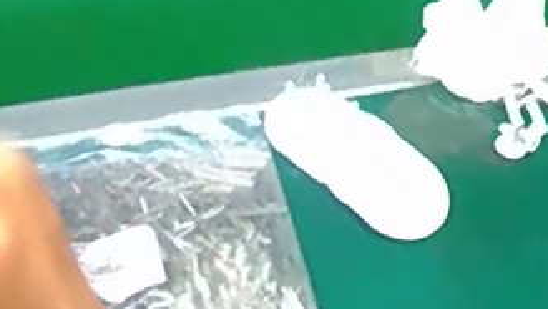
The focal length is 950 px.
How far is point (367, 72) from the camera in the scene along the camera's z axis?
2.210 feet

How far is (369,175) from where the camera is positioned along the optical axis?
0.603 metres

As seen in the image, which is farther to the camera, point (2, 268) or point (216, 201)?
point (216, 201)

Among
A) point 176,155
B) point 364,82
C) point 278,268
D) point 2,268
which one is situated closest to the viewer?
point 2,268

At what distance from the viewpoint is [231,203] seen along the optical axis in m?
0.572

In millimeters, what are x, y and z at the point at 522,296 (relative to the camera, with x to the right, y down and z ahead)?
(146, 83, 561)

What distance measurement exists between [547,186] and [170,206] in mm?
246

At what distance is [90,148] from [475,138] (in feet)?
0.838

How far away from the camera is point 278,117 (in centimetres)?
63.4

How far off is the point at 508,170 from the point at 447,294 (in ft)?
0.365

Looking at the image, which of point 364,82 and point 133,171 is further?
point 364,82

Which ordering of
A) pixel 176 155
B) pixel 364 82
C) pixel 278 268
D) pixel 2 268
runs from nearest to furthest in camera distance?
pixel 2 268, pixel 278 268, pixel 176 155, pixel 364 82

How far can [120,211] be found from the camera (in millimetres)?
546

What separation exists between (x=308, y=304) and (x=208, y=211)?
0.079m

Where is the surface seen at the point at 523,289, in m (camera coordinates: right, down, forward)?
(0.147, 0.080, 0.563)

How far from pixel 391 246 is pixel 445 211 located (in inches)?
1.73

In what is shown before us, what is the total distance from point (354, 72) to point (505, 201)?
0.141 meters

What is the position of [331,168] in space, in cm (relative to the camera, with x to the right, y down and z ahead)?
(3.7, 0.9, 60.8)

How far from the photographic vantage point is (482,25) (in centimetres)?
66.7

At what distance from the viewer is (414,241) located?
1.908 feet

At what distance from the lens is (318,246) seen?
582 millimetres

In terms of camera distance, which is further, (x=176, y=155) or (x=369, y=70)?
(x=369, y=70)

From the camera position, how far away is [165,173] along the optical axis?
0.582 meters
